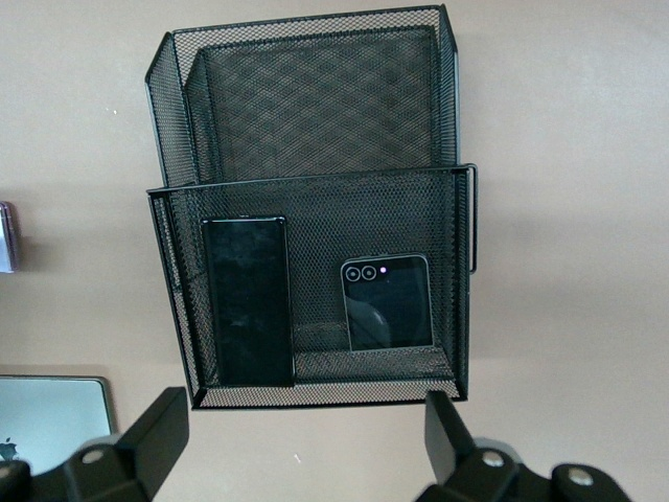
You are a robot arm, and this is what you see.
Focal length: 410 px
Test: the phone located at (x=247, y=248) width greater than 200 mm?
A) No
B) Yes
A

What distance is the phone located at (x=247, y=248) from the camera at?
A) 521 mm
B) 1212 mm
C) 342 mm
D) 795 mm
C

